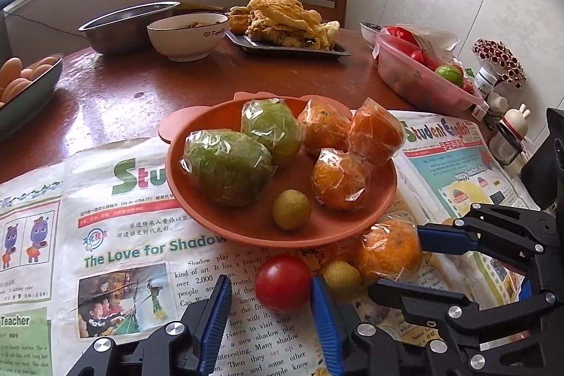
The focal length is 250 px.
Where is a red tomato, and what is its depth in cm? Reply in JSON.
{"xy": [281, 283], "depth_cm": 10.9}
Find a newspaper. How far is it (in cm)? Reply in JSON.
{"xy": [83, 229], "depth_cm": 12.7}
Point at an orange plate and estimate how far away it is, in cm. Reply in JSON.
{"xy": [250, 225], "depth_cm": 14.0}
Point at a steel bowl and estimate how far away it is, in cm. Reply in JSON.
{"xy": [123, 34], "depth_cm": 24.1}
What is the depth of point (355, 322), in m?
0.084
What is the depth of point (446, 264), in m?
0.153
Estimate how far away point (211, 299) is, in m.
0.095
